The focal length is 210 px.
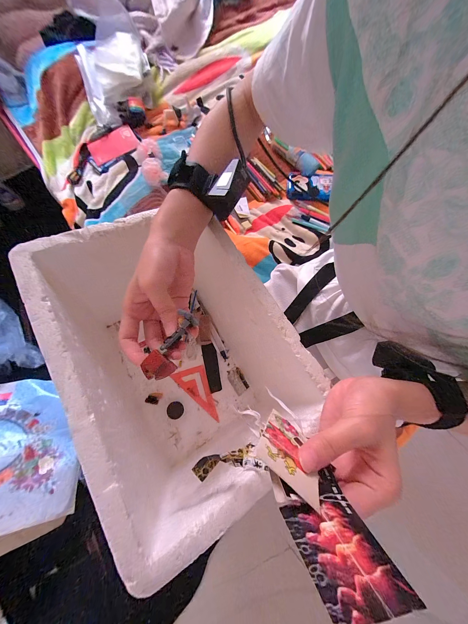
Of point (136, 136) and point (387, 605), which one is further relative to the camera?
point (136, 136)

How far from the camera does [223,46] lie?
872 mm

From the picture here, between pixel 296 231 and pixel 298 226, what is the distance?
2.2cm

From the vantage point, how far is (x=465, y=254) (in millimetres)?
169

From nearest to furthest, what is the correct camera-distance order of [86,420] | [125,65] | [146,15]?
[86,420] < [125,65] < [146,15]

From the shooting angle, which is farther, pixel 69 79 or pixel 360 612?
pixel 69 79

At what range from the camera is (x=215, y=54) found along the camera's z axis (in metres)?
0.856

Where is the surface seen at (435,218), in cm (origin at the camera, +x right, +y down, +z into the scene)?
(16.7, -7.8, 17.4)

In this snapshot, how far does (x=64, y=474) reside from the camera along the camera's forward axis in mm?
748

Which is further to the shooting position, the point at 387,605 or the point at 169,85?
the point at 169,85

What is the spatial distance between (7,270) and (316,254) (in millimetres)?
1491

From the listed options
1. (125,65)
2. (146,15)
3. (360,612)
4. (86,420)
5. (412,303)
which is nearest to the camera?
(360,612)

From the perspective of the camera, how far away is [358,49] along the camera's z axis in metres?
0.160

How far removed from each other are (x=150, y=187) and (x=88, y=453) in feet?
2.332

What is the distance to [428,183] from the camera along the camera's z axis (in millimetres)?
164

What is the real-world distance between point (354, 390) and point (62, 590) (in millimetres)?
1297

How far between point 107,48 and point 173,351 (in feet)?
3.520

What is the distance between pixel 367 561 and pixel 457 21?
1.017 ft

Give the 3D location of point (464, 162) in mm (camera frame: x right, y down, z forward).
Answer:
(162, -105, 148)

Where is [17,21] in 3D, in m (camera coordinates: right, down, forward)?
(-0.754, -1.009, 0.730)

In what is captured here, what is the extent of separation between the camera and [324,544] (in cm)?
10.6

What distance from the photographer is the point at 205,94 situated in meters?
0.806

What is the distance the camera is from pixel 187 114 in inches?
29.95
